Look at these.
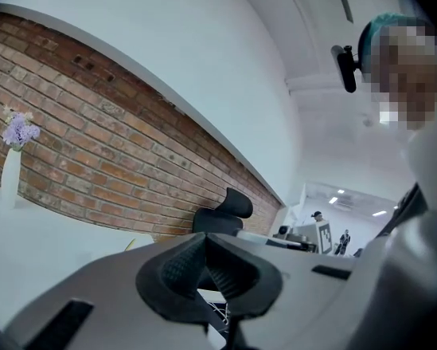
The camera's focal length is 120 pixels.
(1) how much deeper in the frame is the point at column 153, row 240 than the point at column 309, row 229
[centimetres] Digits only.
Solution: 37.0
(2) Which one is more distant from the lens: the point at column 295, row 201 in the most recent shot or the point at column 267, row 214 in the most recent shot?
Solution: point at column 295, row 201 in the most recent shot
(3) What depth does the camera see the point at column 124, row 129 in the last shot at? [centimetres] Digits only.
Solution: 42.0
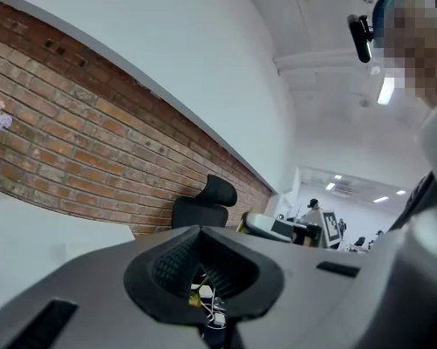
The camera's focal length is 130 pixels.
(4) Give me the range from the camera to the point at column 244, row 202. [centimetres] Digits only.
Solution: 169.9
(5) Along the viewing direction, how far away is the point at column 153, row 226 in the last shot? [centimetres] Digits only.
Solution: 74.9
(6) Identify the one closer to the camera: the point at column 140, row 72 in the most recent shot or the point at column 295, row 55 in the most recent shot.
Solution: point at column 140, row 72 in the most recent shot
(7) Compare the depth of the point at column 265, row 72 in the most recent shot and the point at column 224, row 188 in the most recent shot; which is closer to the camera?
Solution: point at column 224, row 188 in the most recent shot
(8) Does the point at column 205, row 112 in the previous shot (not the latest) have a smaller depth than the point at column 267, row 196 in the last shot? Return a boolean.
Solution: True
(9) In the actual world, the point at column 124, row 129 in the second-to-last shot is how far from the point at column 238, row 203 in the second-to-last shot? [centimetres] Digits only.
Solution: 79.1
